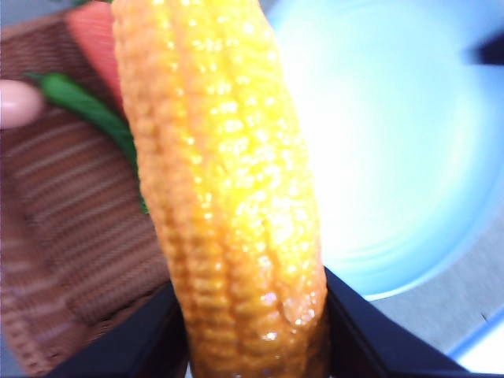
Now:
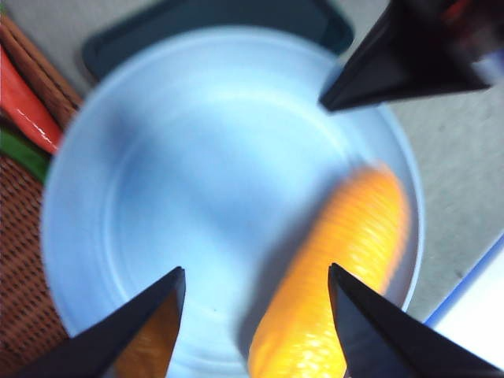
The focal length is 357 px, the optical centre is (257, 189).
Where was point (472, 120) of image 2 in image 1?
out of view
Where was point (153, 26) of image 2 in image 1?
hidden
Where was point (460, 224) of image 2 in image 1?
[490, 270]
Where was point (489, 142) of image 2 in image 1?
out of view
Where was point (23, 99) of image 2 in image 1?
hidden
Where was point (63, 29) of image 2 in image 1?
hidden
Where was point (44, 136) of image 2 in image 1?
hidden
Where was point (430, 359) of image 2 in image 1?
on the gripper
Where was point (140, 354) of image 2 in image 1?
on the gripper
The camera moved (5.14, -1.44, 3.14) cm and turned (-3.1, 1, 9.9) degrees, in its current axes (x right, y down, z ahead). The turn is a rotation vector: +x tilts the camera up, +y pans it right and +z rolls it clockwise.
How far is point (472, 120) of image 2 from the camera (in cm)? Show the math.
Match in image 1: out of view, so can't triangulate
Depth ~ 42.5 cm
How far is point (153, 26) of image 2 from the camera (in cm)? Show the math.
Match in image 1: hidden, so can't triangulate
Depth ~ 38.4 cm
